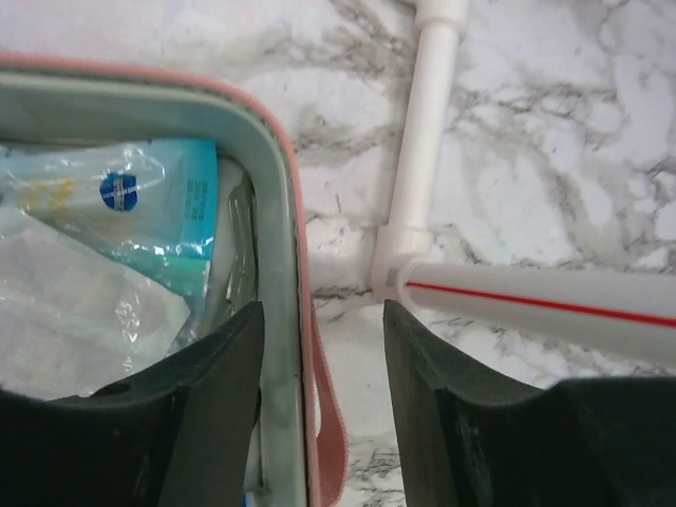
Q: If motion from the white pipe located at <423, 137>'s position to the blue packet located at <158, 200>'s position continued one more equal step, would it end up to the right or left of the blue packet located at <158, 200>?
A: left
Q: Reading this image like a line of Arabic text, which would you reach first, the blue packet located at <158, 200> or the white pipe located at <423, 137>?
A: the white pipe
